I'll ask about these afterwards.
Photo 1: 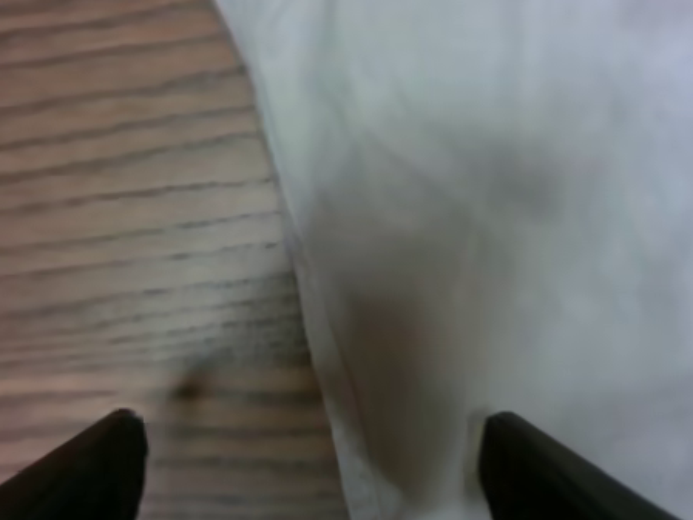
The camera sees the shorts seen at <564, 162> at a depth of 0.13 m.
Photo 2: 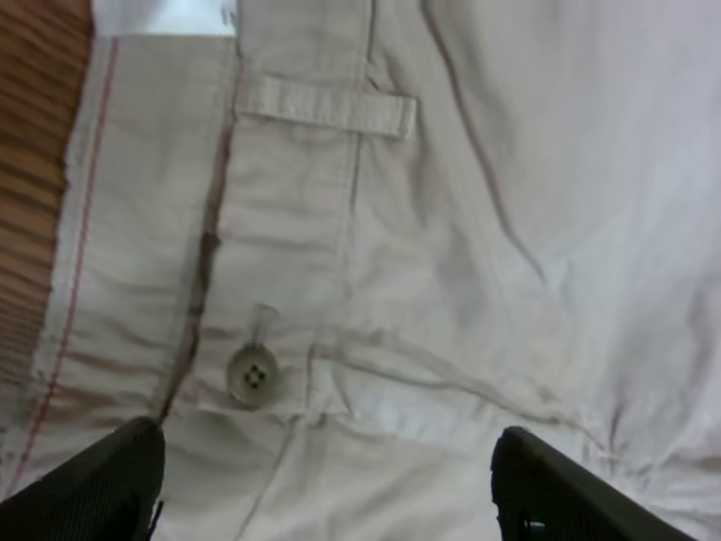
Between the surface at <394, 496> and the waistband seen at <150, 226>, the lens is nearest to the waistband seen at <150, 226>.
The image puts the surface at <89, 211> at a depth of 0.14 m.
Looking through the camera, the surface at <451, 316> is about 0.19 m away.
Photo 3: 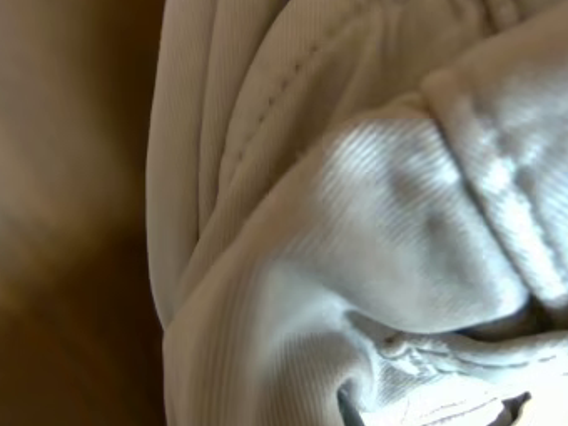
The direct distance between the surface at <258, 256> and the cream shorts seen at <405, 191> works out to 0.02 m.
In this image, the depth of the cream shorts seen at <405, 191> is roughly 0.08 m.
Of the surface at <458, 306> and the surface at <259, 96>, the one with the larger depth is the surface at <259, 96>.
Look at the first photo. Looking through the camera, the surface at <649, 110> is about 0.13 m away.
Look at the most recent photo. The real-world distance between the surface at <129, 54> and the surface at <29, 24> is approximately 0.02 m.
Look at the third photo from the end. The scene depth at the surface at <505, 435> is 0.09 m.
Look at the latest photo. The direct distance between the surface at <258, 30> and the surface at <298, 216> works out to 0.05 m.
